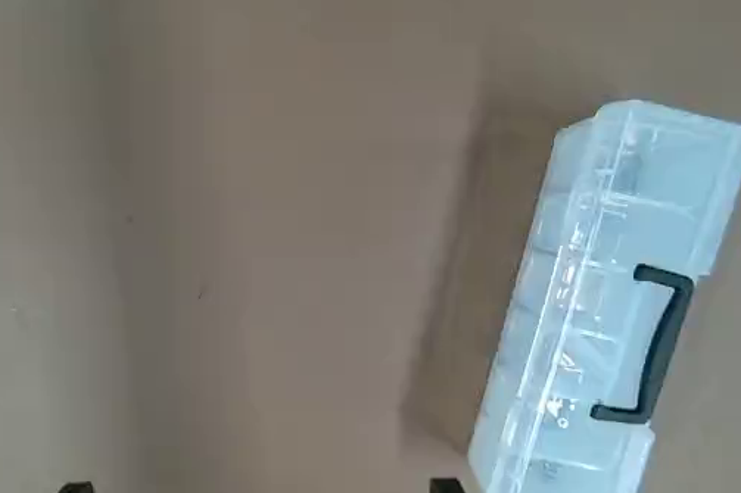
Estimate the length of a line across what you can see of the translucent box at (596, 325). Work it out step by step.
Actual size ≈ 14.2 cm
Opposite edges: (510, 300), (674, 349)
Apparent size = √((674 − 510)² + (349 − 300)²) = 171 px
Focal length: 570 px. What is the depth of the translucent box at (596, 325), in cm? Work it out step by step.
Depth = focal length × actual size ÷ apparent size = 570 × 14.2 ÷ 171 = 47.3 cm
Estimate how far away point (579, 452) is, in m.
0.49
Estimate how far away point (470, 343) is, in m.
0.57
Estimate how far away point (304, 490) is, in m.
0.60
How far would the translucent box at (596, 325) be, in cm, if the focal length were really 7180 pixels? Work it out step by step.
Depth = focal length × actual size ÷ apparent size = 7180 × 14.2 ÷ 171 = 596.2 cm
